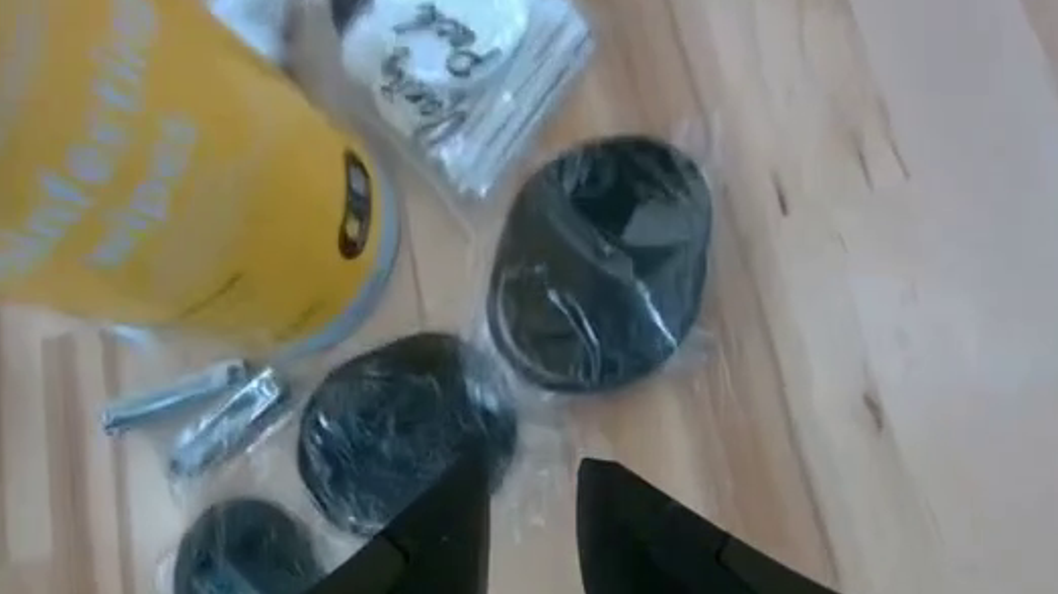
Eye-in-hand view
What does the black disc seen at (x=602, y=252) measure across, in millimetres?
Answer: roughly 75 mm
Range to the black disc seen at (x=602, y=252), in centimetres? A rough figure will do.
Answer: It's about 22 cm away.
